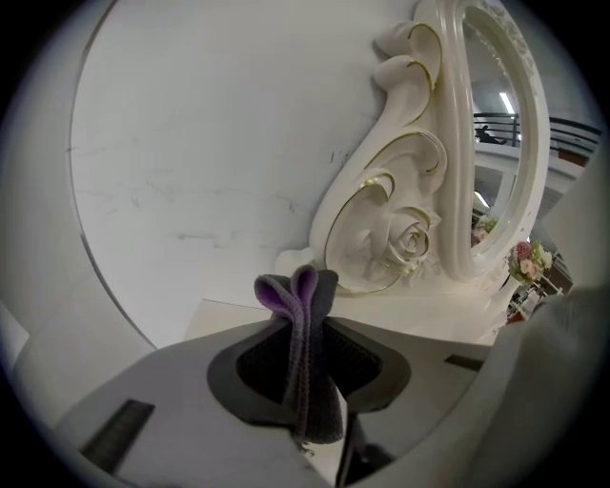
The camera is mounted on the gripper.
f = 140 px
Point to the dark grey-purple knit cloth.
(307, 362)
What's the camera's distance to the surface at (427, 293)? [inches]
8.1 inches
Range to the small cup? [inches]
not in the image
